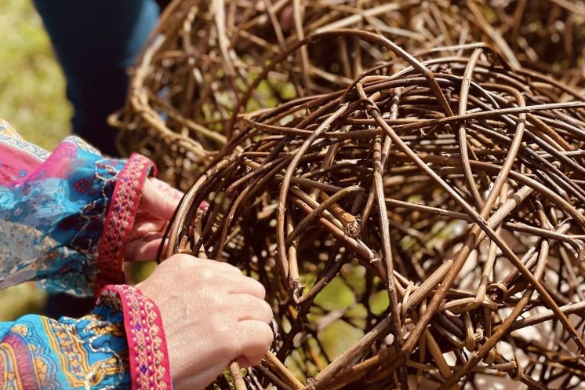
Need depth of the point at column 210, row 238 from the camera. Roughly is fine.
roughly 1.0 m
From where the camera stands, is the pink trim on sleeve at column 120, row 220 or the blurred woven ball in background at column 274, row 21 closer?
the pink trim on sleeve
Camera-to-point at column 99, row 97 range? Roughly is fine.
roughly 1.7 m
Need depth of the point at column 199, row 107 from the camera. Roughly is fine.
roughly 1.3 m
